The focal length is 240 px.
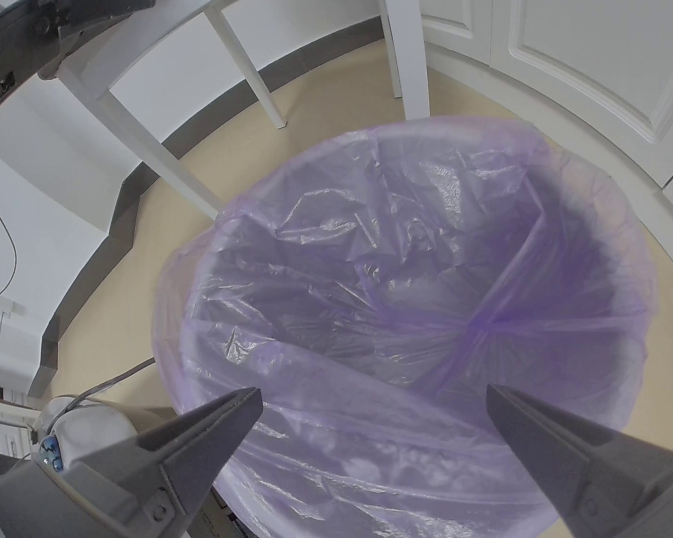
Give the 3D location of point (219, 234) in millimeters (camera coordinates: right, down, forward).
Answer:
(-73, -21, 147)

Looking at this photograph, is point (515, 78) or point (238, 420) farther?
point (515, 78)

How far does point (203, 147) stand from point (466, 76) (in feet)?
2.744

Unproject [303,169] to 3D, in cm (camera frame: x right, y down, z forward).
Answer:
(-2.2, -6.3, 15.0)

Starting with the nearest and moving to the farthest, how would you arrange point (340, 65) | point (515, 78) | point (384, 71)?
1. point (515, 78)
2. point (384, 71)
3. point (340, 65)

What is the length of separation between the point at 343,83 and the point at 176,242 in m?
0.650

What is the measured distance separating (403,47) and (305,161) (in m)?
0.136

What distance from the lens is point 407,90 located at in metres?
0.192

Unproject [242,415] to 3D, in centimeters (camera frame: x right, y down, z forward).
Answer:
(-3.5, 5.3, 7.9)

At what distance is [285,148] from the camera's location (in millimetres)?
578

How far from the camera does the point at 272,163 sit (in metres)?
0.571

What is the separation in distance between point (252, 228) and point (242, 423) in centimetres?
11.0

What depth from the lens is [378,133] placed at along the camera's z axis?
0.448 feet

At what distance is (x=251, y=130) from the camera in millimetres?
685

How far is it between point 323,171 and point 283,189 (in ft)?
0.091

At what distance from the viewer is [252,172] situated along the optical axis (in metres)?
0.585

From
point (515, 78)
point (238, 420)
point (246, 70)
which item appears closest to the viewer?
point (238, 420)

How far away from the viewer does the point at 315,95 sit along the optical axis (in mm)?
653

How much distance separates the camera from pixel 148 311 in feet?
1.782

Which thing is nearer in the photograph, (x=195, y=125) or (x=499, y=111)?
(x=499, y=111)

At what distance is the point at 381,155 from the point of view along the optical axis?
5.60 inches

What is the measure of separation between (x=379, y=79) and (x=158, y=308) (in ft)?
2.706

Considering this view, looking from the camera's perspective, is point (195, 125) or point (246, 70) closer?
point (246, 70)
